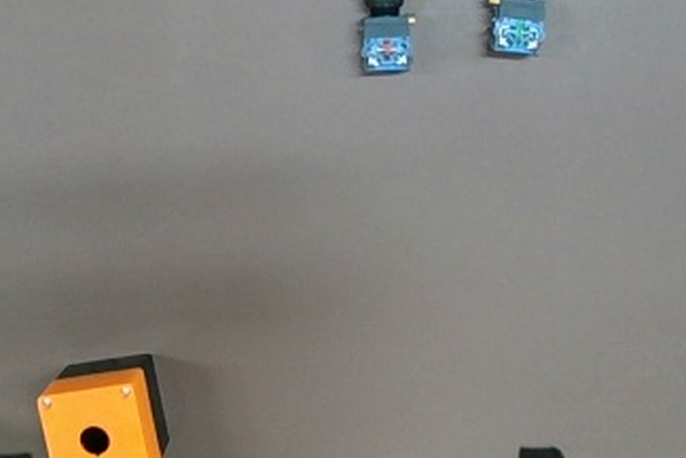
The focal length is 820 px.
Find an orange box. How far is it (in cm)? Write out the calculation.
Pixel: (102, 416)
Opposite edges: (45, 437), (164, 413)
Size in pixels = √((164 - 45)² + (437 - 413)²) = 121 px
Real size ≈ 8.8 cm
Distance = focal length · real size / size in pixels = 820 · 8.8 / 121 = 59.6 cm
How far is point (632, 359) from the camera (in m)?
0.637
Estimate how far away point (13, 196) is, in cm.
62.9
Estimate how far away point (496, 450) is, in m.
0.650
